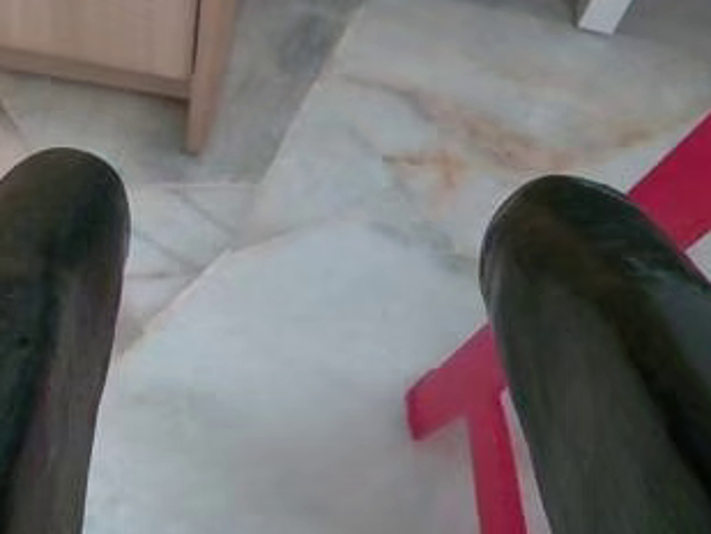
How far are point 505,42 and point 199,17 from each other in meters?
0.410

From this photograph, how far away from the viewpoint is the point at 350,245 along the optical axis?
0.806 meters

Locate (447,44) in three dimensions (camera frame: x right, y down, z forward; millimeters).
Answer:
(94, -230, 967)

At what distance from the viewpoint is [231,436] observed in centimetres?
69.4

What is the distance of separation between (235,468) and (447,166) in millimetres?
352

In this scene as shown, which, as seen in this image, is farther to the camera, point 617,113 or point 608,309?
point 617,113

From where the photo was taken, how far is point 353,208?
0.828 meters

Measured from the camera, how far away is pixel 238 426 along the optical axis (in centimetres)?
69.9

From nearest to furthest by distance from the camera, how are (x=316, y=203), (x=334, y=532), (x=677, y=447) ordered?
(x=677, y=447)
(x=334, y=532)
(x=316, y=203)

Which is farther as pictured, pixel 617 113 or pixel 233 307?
pixel 617 113

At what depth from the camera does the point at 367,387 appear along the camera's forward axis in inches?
29.04

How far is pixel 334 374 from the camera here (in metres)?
0.739

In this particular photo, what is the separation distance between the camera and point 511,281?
10.1cm

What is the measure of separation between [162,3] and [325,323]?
28.3 centimetres

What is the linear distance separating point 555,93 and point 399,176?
0.211m

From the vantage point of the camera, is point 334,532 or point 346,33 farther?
point 346,33

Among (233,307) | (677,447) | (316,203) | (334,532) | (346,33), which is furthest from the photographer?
(346,33)

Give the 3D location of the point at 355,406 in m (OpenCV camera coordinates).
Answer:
(-0.002, 0.105, 0.727)

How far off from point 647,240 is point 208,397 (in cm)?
64.2

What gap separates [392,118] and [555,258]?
817mm

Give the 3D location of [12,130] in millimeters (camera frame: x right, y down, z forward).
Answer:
(-305, -121, 795)

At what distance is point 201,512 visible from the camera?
659 mm

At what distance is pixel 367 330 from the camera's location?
2.511ft
